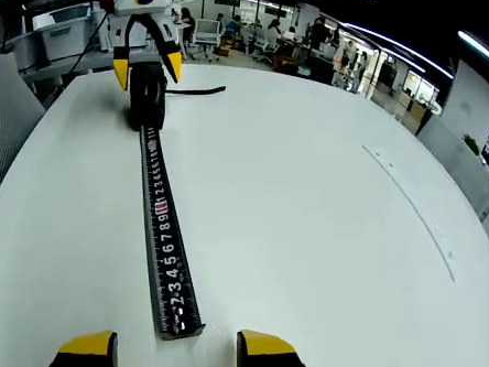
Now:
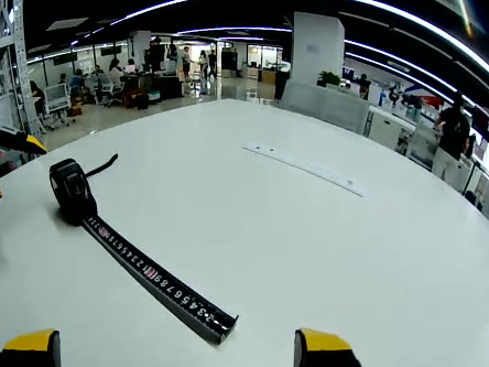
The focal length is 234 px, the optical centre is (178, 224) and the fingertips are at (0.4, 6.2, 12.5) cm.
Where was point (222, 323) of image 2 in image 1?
[185, 324]
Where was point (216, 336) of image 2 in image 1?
[164, 334]
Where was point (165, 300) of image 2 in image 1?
[151, 250]
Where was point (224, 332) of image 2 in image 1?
[174, 336]
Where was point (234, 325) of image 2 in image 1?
[194, 332]
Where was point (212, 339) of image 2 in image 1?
[160, 332]
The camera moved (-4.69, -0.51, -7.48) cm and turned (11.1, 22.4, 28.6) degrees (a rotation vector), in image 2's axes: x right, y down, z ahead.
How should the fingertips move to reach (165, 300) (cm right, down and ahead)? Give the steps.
In image 1: (151, 250)
Lens distortion: small
With the camera's turn undone = (151, 250) rotated by (-11.1, -22.4, -28.6) degrees = (81, 339)
Shift in x = 81 - 165 = -84 px
Pixels from centre = 81 - 178 = -97 px
Depth = (focal length · move right - pixels from centre · move ahead) / shift = (234 · (-4.69) - (-97) · (-7.48)) / (-84) = (-1097.46 - 725.56) / (-84) = -1823.02 / (-84) = 21.7 cm
Right of the camera ≈ -1.3 cm
Down from the camera ≈ 7.4 cm
From the fingertips = (right, down, depth) - fingertips = (-1.3, 7.4, 21.7) - (0.4, 6.2, 12.5) = (-1.7, 1.2, 9.2) cm
Would closing now pinch that exact spot? no
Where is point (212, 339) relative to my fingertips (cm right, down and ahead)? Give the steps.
In image 1: (160, 332)
Lens distortion: too large to triangulate
Depth ≈ 18.8 cm
Right of the camera ≈ 2.9 cm
Down from the camera ≈ 10.3 cm
From the fingertips = (right, down, depth) - fingertips = (2.9, 10.3, 18.8) - (0.4, 6.2, 12.5) = (2.5, 4.1, 6.3) cm
Would closing now pinch that exact spot? no
